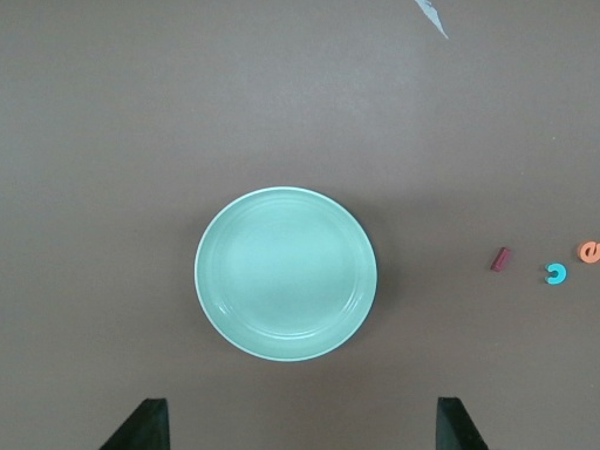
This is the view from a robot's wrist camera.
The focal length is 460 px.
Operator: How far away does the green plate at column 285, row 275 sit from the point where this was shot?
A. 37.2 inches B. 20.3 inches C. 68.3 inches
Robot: B
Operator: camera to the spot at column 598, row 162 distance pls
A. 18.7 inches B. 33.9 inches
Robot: A
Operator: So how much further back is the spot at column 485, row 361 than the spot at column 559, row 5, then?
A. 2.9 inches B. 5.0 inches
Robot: A
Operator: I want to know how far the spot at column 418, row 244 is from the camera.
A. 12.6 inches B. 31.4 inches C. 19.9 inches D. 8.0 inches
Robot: C
